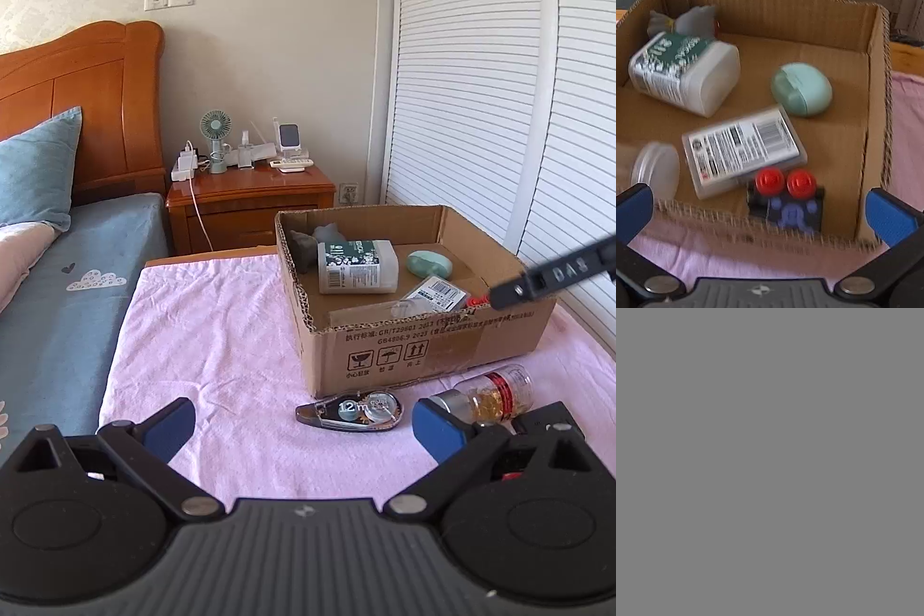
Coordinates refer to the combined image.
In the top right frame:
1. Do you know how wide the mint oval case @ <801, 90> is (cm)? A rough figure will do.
6 cm
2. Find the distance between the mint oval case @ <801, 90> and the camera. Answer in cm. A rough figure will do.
28 cm
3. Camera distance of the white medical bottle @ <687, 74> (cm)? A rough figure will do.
26 cm
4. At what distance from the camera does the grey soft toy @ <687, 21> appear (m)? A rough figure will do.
0.32 m
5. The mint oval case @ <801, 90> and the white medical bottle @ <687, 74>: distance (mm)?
96 mm
